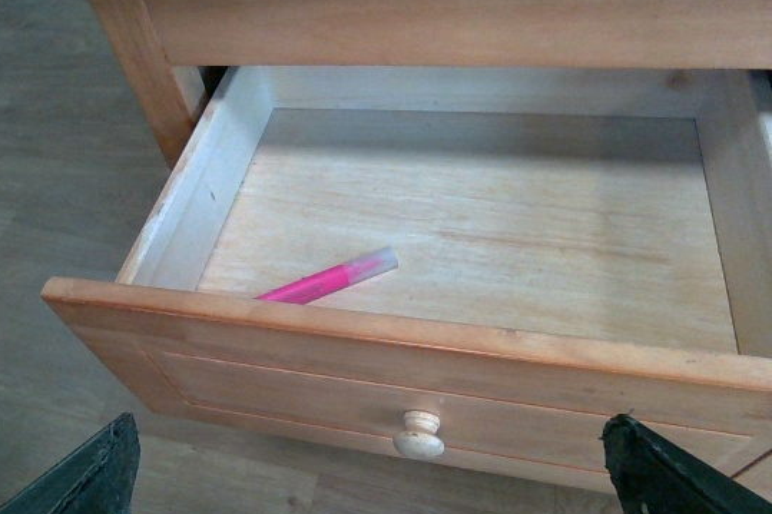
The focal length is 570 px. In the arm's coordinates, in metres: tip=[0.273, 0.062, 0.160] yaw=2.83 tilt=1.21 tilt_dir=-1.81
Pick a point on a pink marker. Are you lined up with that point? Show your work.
Pink marker: at (328, 279)
Spot straight below the gripper: below the image
Offset right in the image ~ -0.034 m
Offset up in the image ~ 0.199 m
Image right, in the arm's axes = (cos(yaw), sin(yaw)) = (cos(2.83), sin(2.83)) = (-0.952, 0.307)
Image up, in the arm's axes = (-sin(yaw), cos(yaw)) = (-0.307, -0.952)
Move = offset right * image right + offset up * image up = -0.034 * (-0.952, 0.307) + 0.199 * (-0.307, -0.952) = (-0.029, -0.200) m
Goal = tip + move = (0.273, 0.062) + (-0.029, -0.200) = (0.244, -0.138) m
Length of the move = sqrt((-0.029)**2 + (-0.200)**2) = 0.202 m
Lined up (within 0.02 m)? 0.202 >= 0.02, so no
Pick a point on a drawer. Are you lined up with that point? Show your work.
Drawer: at (457, 374)
Spot straight below the gripper: below the image
Offset right in the image ~ 0.031 m
Offset up in the image ~ 0.083 m
Image right, in the arm's axes = (cos(yaw), sin(yaw)) = (cos(2.83), sin(2.83)) = (-0.952, 0.307)
Image up, in the arm's axes = (-sin(yaw), cos(yaw)) = (-0.307, -0.952)
Move = offset right * image right + offset up * image up = 0.031 * (-0.952, 0.307) + 0.083 * (-0.307, -0.952) = (-0.055, -0.069) m
Goal = tip + move = (0.273, 0.062) + (-0.055, -0.069) = (0.218, -0.007) m
Length of the move = sqrt((-0.055)**2 + (-0.069)**2) = 0.088 m
Lined up (within 0.02 m)? 0.088 >= 0.02, so no
